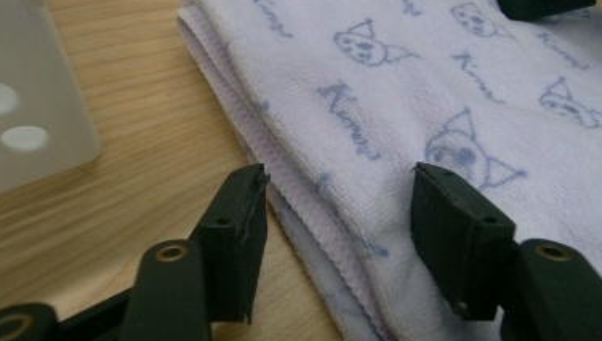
the surface at (204, 152) further from lens than the surface at (473, 197)
Answer:
yes
Report the depth value at the surface at (399, 196). Answer in inches.
Answer:
3.5
Taking 3.3 in as the threshold, is the surface at (191, 69) beyond it from the camera?
Answer:
yes
Depth to the surface at (263, 61), please. Answer in inches.
Answer:
3.9
